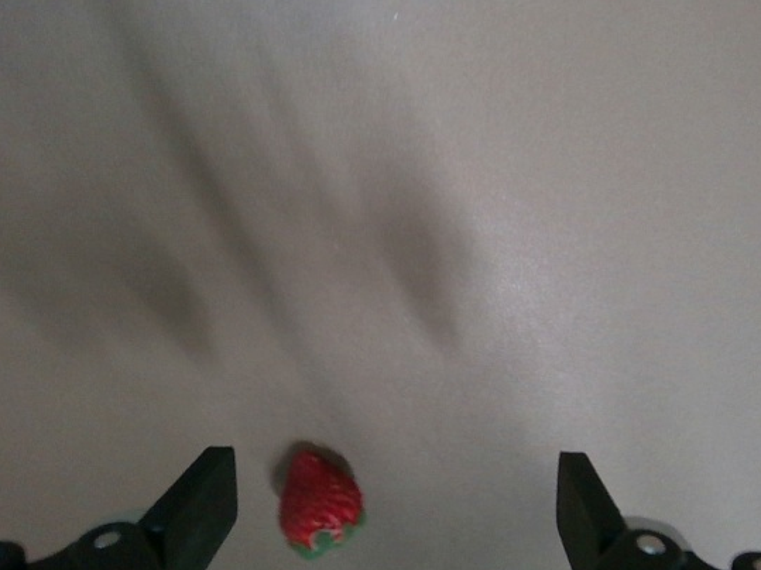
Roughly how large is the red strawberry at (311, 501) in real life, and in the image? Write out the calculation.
Actual span: about 3.2 cm
Edge pixels: (287, 477), (347, 537)
Span in the image = sqrt((347 - 287)^2 + (537 - 477)^2) = 85 px
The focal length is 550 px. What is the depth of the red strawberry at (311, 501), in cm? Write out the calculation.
Depth = focal length * actual span / span in the image = 550 * 3.2 / 85 = 20.7 cm
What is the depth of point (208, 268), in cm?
18.9
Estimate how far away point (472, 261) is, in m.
0.202
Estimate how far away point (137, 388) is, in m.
0.197
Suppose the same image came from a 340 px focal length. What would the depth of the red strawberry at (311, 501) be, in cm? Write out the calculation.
Depth = focal length * actual span / span in the image = 340 * 3.2 / 85 = 12.8 cm
